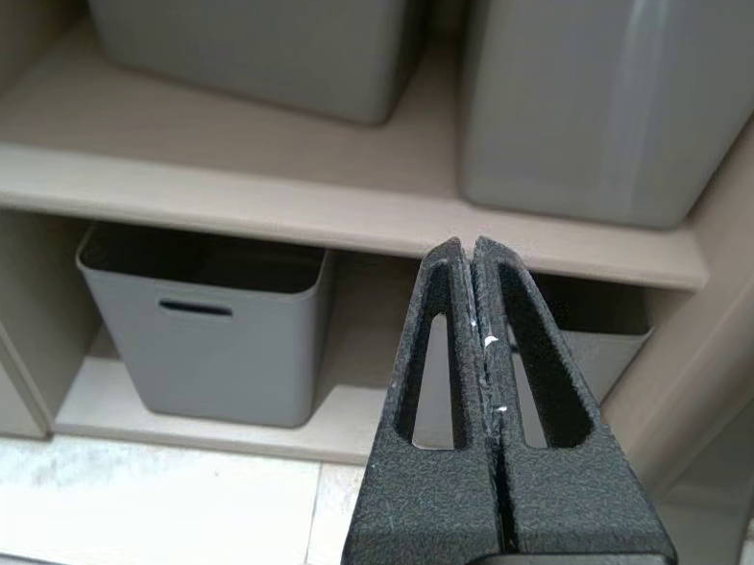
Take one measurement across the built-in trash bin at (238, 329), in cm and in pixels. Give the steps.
Actual size ≈ 24.5 cm
Endpoints: (101, 313), (322, 339)
Size in the image = √((322 − 101)² + (339 − 313)²) = 223 px
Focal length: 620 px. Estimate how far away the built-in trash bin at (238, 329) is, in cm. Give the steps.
Depth = focal length × actual size / size in the image = 620 × 24.5 / 223 = 68.1 cm
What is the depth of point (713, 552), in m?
0.526
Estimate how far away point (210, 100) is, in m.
0.677
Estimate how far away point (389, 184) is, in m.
0.623
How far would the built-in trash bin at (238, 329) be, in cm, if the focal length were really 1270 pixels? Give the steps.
Depth = focal length × actual size / size in the image = 1270 × 24.5 / 223 = 139.5 cm
